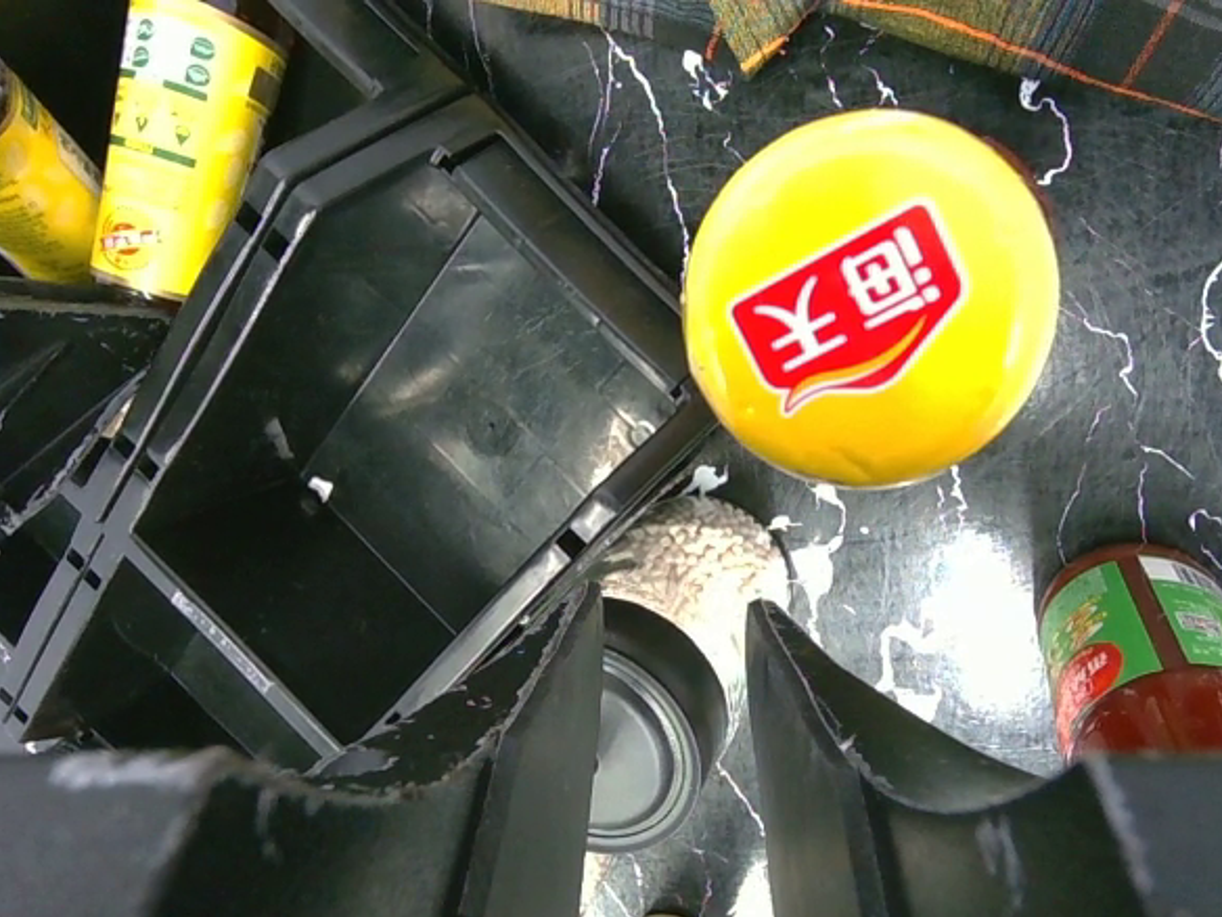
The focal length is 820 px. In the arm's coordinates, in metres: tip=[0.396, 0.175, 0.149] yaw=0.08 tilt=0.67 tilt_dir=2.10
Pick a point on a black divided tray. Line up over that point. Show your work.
Black divided tray: pixel (390, 440)
Going straight down, the gripper lands at: (805, 464)
Gap right in the picture ≈ -0.159 m
Gap up in the picture ≈ 0.001 m
Picture right, in the arm's axes = (cos(yaw), sin(yaw)) = (cos(0.08), sin(0.08)) = (0.997, 0.080)
Picture up, in the arm's axes = (-sin(yaw), cos(yaw)) = (-0.080, 0.997)
Move = gap right × picture right + gap up × picture up = -0.159 × (0.997, 0.080) + 0.001 × (-0.080, 0.997) = (-0.159, -0.012) m
Goal = tip + move = (0.396, 0.175) + (-0.159, -0.012) = (0.237, 0.163) m
Distance to move = √((-0.159)² + (-0.012)²) = 0.159 m
Lined up already (within 0.02 m)? 0.159 ≥ 0.02, so no
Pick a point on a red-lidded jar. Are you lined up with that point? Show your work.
Red-lidded jar: pixel (1158, 668)
Going straight down, the gripper lands at: (805, 464)
Gap right in the picture ≈ 0.094 m
Gap up in the picture ≈ -0.025 m
Picture right, in the arm's axes = (cos(yaw), sin(yaw)) = (cos(0.08), sin(0.08)) = (0.997, 0.080)
Picture up, in the arm's axes = (-sin(yaw), cos(yaw)) = (-0.080, 0.997)
Move = gap right × picture right + gap up × picture up = 0.094 × (0.997, 0.080) + (-0.025) × (-0.080, 0.997) = (0.096, -0.017) m
Goal = tip + move = (0.396, 0.175) + (0.096, -0.017) = (0.492, 0.158) m
Distance to move = √(0.096² + (-0.017)²) = 0.097 m
Lined up (within 0.02 m)? 0.097 ≥ 0.02, so no
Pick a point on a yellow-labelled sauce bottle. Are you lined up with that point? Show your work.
Yellow-labelled sauce bottle: pixel (204, 63)
Going straight down, the gripper lands at: (805, 464)
Gap right in the picture ≈ -0.175 m
Gap up in the picture ≈ 0.124 m
Picture right, in the arm's axes = (cos(yaw), sin(yaw)) = (cos(0.08), sin(0.08)) = (0.997, 0.080)
Picture up, in the arm's axes = (-sin(yaw), cos(yaw)) = (-0.080, 0.997)
Move = gap right × picture right + gap up × picture up = -0.175 × (0.997, 0.080) + 0.124 × (-0.080, 0.997) = (-0.184, 0.110) m
Goal = tip + move = (0.396, 0.175) + (-0.184, 0.110) = (0.212, 0.285) m
Distance to move = √((-0.184)² + 0.110²) = 0.214 m
Lined up (within 0.02 m)? 0.214 ≥ 0.02, so no
